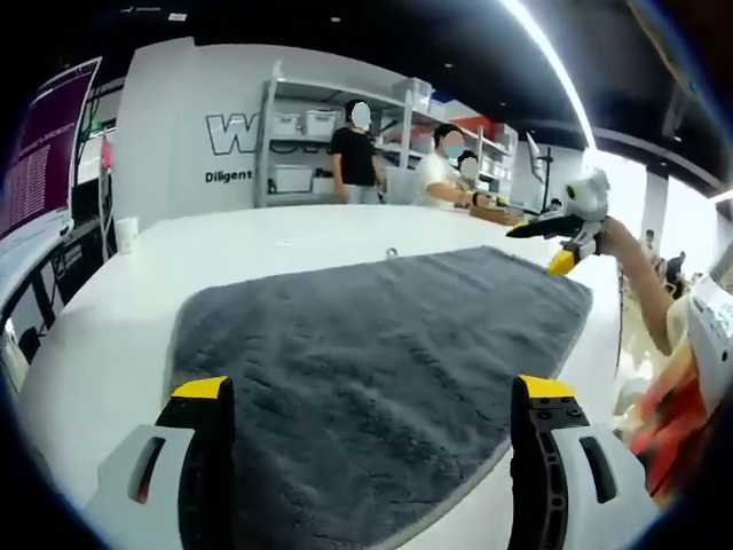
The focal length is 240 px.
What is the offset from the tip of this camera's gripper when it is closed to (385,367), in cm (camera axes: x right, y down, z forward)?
(1.4, 2.6, 6.5)

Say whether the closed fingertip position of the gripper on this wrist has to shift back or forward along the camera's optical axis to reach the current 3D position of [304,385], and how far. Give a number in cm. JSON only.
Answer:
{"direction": "forward", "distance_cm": 3.6}

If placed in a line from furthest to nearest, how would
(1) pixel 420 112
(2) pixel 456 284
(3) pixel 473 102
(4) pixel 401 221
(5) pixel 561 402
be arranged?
(3) pixel 473 102, (1) pixel 420 112, (4) pixel 401 221, (2) pixel 456 284, (5) pixel 561 402

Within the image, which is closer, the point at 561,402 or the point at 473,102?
the point at 561,402

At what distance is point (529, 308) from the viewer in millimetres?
301

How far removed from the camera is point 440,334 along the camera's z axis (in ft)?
0.780

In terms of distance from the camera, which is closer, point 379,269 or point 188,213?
point 379,269

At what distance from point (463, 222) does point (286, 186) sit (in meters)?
1.846

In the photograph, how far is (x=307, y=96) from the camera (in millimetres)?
2061

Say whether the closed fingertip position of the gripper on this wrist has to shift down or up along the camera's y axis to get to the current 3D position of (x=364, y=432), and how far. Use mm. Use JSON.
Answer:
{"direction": "down", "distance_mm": 49}

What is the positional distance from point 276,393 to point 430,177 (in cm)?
165.5

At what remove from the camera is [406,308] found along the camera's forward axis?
0.922 feet

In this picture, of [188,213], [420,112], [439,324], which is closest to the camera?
[439,324]

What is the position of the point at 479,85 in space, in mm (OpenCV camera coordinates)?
(1717, -3005, 2702)

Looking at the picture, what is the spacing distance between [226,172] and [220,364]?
2.679 meters

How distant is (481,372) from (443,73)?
3.985m

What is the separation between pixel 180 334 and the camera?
0.181 m

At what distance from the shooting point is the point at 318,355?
0.633 feet

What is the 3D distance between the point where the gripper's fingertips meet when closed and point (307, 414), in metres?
0.059

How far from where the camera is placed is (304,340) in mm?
209

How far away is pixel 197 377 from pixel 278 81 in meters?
2.391

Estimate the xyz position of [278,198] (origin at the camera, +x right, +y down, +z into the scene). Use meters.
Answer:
(-0.901, -0.733, 2.164)

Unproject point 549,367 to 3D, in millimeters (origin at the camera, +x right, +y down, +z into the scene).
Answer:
(181, 95, 185)

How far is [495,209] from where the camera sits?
1.278m

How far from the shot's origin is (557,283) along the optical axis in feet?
1.338

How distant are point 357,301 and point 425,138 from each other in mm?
3195

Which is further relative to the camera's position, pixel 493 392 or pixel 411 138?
pixel 411 138
